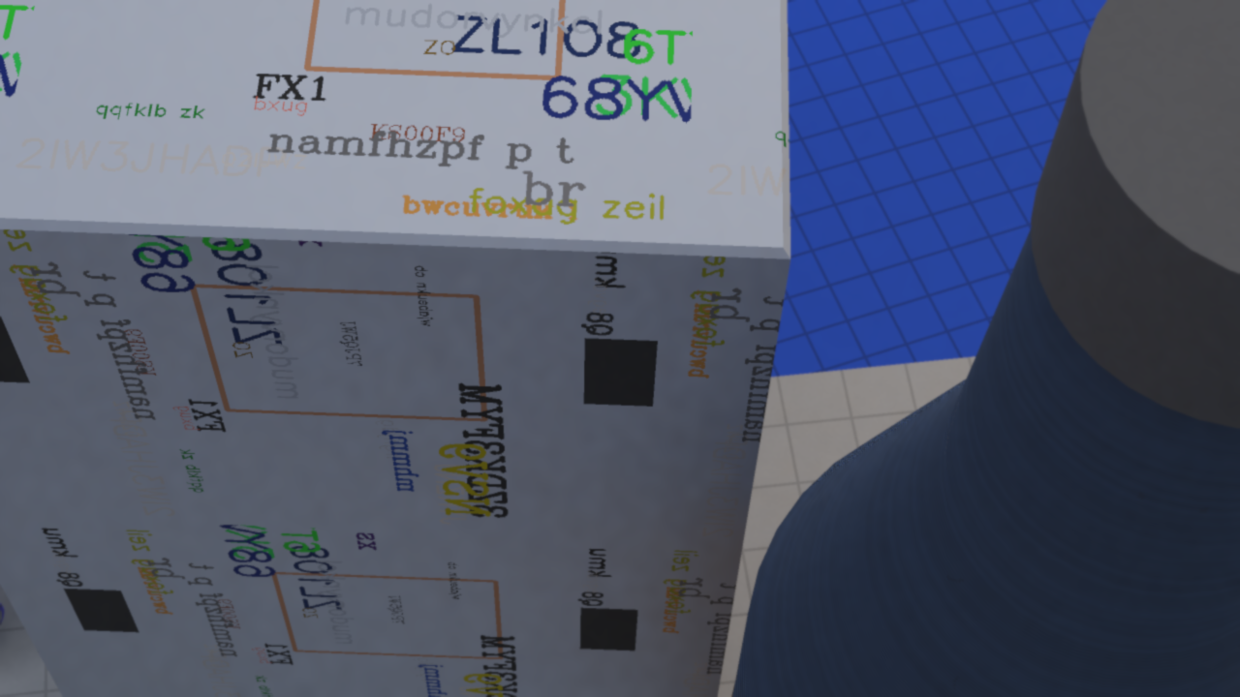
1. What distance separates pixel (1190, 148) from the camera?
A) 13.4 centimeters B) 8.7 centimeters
A
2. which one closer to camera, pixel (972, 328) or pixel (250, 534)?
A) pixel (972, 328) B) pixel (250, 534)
B
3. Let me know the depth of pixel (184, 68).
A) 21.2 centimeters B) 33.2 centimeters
A
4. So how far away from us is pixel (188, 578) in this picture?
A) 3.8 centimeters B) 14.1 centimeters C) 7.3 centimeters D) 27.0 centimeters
D
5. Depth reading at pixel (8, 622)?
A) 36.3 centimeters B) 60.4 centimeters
A
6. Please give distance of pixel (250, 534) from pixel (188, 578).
1.7 centimeters
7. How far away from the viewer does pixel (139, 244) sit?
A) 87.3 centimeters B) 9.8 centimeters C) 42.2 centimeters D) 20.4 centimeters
D
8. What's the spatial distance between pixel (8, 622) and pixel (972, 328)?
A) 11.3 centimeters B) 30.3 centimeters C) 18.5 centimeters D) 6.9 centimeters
C
